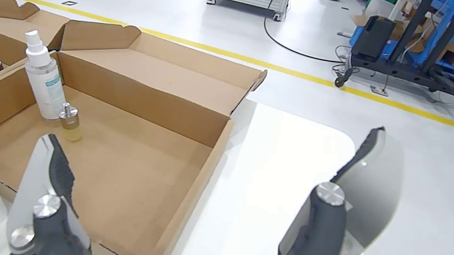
From the viewpoint of this photo, the white spray bottle is 342 mm away.
A string stretched from the box at pixel (155, 103) to the white spray bottle at pixel (40, 68) would measure 164 mm.
Width-wise, the white spray bottle comes in at 40 mm.
